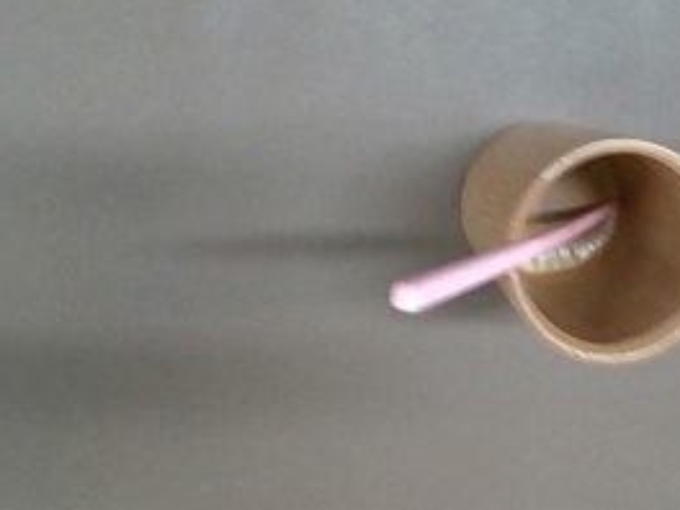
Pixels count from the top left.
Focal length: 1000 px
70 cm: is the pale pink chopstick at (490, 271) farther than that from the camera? No.
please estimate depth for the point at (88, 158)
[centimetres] 45.2 cm.
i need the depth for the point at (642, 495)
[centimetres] 48.6 cm.
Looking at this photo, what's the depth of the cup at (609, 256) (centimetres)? 43.7 cm.
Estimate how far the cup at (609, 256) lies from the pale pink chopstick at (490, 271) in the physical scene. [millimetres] 138 mm.
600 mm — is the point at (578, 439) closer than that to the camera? Yes.
